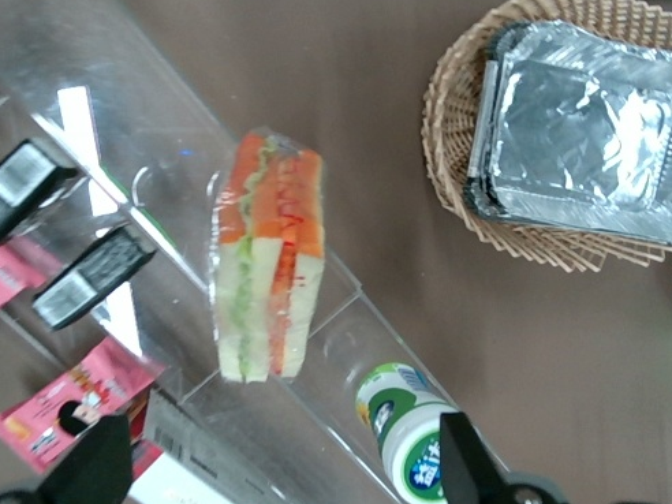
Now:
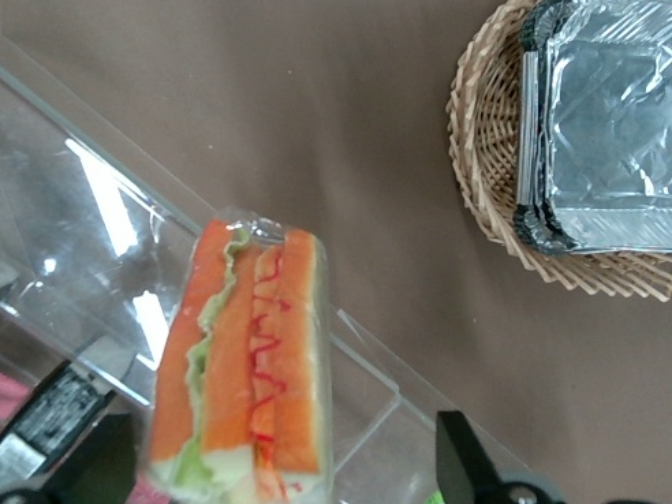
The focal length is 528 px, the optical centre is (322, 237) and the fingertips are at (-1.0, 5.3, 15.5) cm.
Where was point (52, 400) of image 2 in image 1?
[108, 250]
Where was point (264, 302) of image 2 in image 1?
[286, 184]
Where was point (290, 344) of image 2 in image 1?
[305, 203]
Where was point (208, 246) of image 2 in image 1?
[246, 148]
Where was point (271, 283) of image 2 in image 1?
[290, 175]
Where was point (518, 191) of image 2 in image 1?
[469, 167]
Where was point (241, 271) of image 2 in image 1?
[270, 165]
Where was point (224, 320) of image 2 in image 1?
[261, 188]
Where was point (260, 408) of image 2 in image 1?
[286, 228]
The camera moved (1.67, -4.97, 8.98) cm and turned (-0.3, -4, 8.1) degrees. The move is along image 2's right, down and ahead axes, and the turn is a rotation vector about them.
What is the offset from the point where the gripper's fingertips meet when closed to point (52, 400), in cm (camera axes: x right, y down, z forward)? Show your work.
Match in image 1: (108, 250)
Lens distortion: small
With the camera's turn undone = (108, 250) rotated by (0.3, 4, -8.1) degrees = (153, 274)
Shift in y = 274 - 400 = -126 px
Pixels from centre = 274 - 237 = 37 px
Depth = (focal length * move down - pixels from centre * move ahead) / shift = (528 * (-4.97) - 37 * 8.98) / (-126) = (-2624.16 - 332.26) / (-126) = -2956.42 / (-126) = 23.5 cm
Right of the camera ≈ -12.2 cm
Down from the camera ≈ 7.3 cm
From the fingertips = (right, down, depth) - fingertips = (-12.2, 7.3, 23.5) - (-1.0, 5.3, 15.5) = (-11.2, 2.0, 8.0) cm
Between the fingers? no
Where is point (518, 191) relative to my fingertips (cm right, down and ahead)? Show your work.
Match in image 1: (469, 167)
Lens distortion: small
With the camera's turn undone = (469, 167) rotated by (0.3, 4, -8.1) degrees = (498, 140)
Shift in y = 140 - 191 = -51 px
Pixels from centre = 140 - 237 = -97 px
Depth = (focal length * move down - pixels from centre * move ahead) / shift = (528 * (-4.97) - (-97) * 8.98) / (-51) = (-2624.16 - (-871.06)) / (-51) = -1753.1 / (-51) = 34.4 cm
Right of the camera = (x - centre x) * depth / focal length = (518 - 322) * 34.4 / 528 = 12.8 cm
Down from the camera = (y - centre y) * depth / focal length = (191 - 237) * 34.4 / 528 = -3.0 cm
From the fingertips = (right, down, depth) - fingertips = (12.8, -3.0, 34.4) - (-1.0, 5.3, 15.5) = (13.8, -8.3, 18.9) cm
Between the fingers? no
